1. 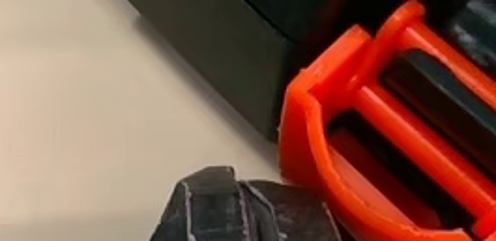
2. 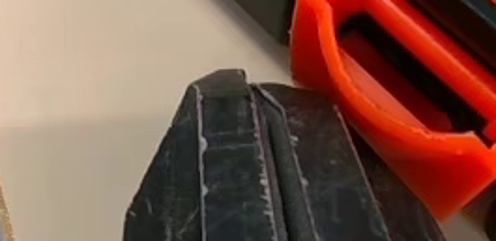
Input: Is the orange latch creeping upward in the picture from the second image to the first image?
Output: no
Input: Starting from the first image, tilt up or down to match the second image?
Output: down
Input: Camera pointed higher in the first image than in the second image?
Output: yes
